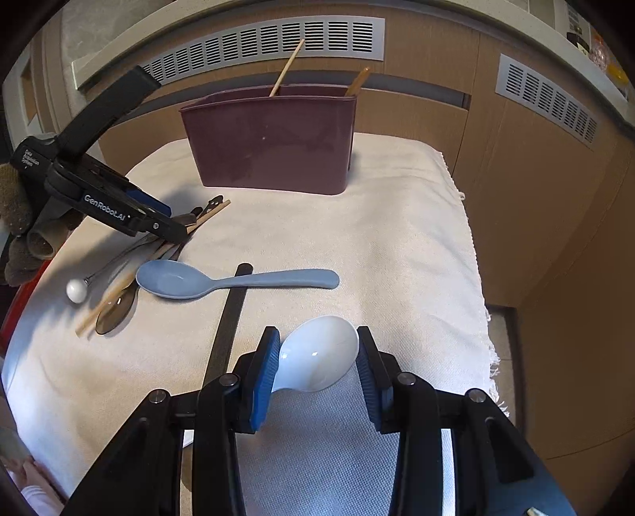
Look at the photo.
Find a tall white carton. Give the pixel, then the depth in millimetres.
This photo doesn't show any tall white carton.
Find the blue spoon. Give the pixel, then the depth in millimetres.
(234, 280), 173 millimetres
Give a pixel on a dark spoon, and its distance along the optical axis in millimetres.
(113, 314), 148 millimetres
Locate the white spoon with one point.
(320, 359)
